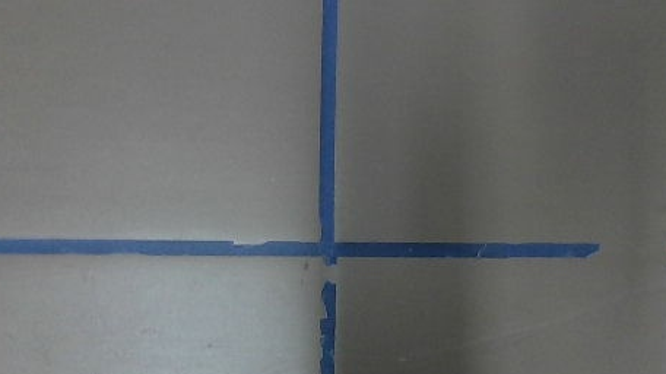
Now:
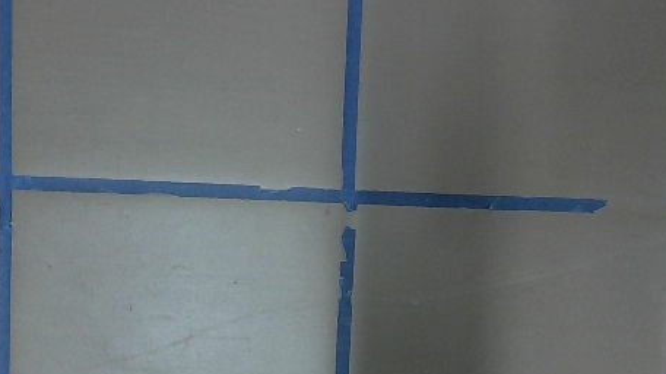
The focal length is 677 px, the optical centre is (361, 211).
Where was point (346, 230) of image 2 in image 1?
[327, 285]
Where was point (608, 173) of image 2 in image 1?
[600, 215]
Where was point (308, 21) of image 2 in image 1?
[280, 66]
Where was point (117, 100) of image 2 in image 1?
[78, 155]
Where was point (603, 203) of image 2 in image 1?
[596, 247]
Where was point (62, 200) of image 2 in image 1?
[21, 264]
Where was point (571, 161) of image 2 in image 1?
[561, 204]
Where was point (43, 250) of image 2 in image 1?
[2, 318]
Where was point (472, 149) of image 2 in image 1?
[457, 195]
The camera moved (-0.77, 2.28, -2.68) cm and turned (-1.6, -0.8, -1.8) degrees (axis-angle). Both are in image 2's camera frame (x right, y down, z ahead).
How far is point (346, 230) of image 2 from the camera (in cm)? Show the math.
Match in image 1: (327, 285)
Lens distortion: small
With the camera's turn undone = (327, 285) rotated by (1.6, 0.8, 1.8) degrees = (335, 265)
Parallax in y = 265 - 230 = 35 px
Pixels from centre = 265 - 211 = 54 px
Depth = (focal length * move down - pixels from centre * move ahead) / parallax = (677 * 2.28 - 54 * (-2.68)) / 35 = (1543.56 - (-144.72)) / 35 = 1688.28 / 35 = 48.2 cm
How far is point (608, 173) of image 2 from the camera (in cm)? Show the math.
Match in image 1: (600, 215)
Lens distortion: small
With the camera's turn undone = (600, 215) rotated by (1.6, 0.8, 1.8) degrees = (611, 204)
Parallax in y = 204 - 173 = 31 px
Pixels from centre = 204 - 211 = -7 px
Depth = (focal length * move down - pixels from centre * move ahead) / parallax = (677 * 2.28 - (-7) * (-2.68)) / 31 = (1543.56 - 18.76) / 31 = 1524.8 / 31 = 49.2 cm
